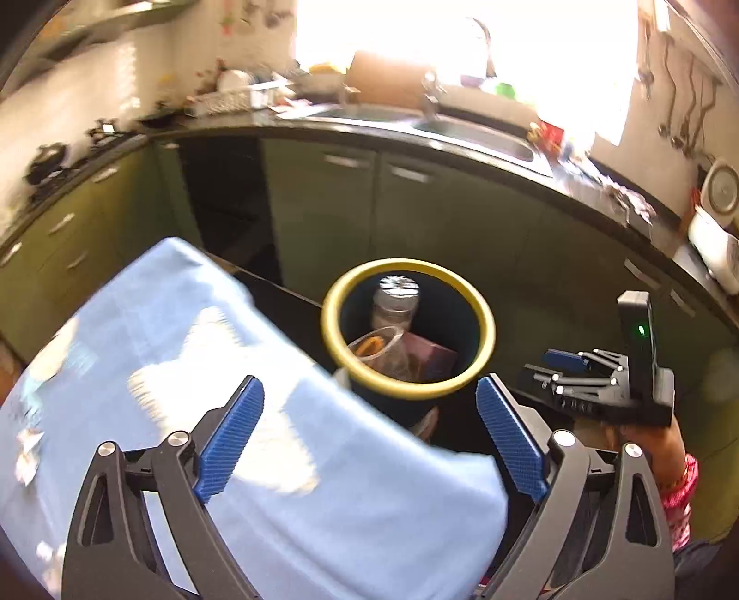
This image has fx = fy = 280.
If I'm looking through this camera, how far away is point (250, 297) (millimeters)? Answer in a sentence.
Point (250, 297) sits 1217mm from the camera.
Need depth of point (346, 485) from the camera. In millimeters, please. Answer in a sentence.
From the lens, point (346, 485) is about 193mm away.
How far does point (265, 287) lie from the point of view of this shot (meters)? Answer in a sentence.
Looking through the camera, point (265, 287) is about 1.260m away.
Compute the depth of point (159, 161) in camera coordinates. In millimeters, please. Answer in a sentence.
From where the picture was taken, point (159, 161) is about 1042mm away.
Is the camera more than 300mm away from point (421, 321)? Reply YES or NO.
YES
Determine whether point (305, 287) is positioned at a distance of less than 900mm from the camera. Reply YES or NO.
NO
